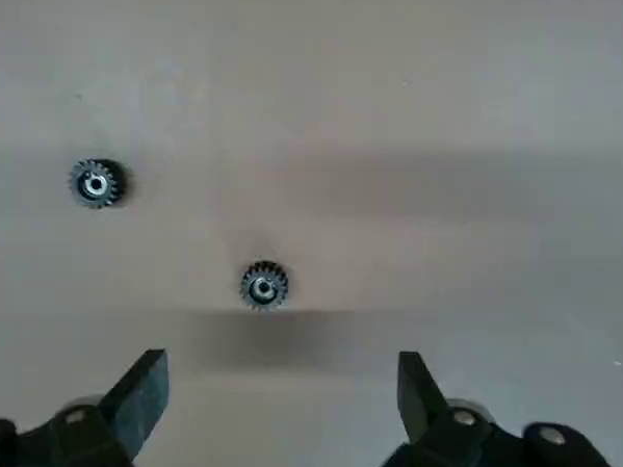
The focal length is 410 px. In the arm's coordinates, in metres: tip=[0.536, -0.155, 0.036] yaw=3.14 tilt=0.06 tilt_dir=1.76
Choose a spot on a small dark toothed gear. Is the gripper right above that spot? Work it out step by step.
Small dark toothed gear: pixel (264, 288)
Where the gripper would land: (289, 317)
Offset right in the picture ~ -0.011 m
Offset up in the picture ~ 0.016 m
Picture right, in the arm's axes = (cos(yaw), sin(yaw)) = (cos(3.14), sin(3.14)) = (-1.000, 0.002)
Picture up, in the arm's axes = (-sin(yaw), cos(yaw)) = (-0.002, -1.000)
Move = offset right * picture right + offset up * picture up = -0.011 * (-1.000, 0.002) + 0.016 * (-0.002, -1.000) = (0.011, -0.016) m
Target = tip + move = (0.536, -0.155) + (0.011, -0.016) = (0.547, -0.171) m
Distance to move = sqrt(0.011**2 + (-0.016)**2) = 0.019 m
Lined up (within 0.02 m)? 0.019 < 0.02, so yes
